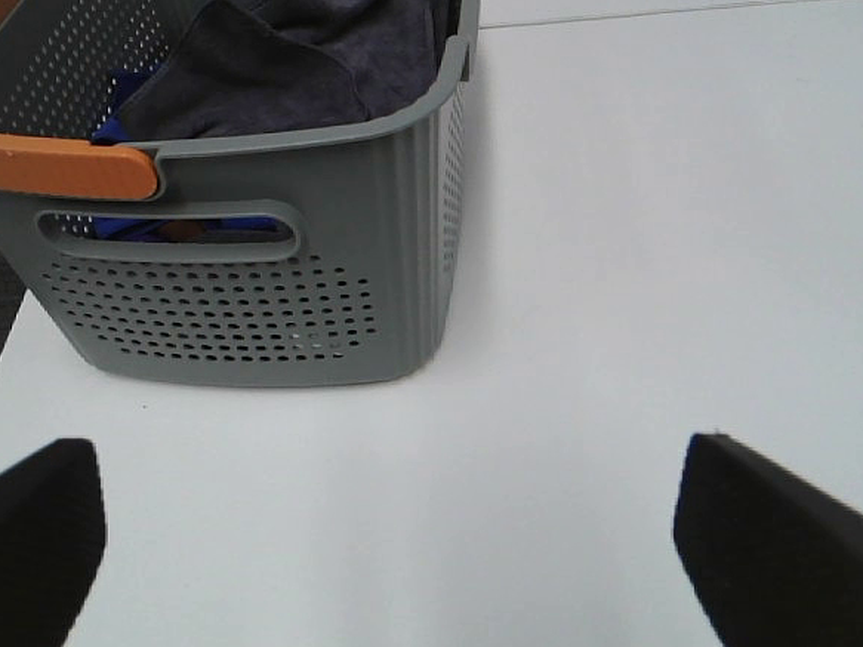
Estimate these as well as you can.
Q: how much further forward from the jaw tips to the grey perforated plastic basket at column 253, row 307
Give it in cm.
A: 24.4 centimetres
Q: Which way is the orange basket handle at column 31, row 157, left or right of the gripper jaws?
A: Left
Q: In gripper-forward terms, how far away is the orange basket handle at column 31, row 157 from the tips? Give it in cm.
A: 19.5 centimetres
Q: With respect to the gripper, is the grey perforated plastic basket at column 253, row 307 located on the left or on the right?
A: Left
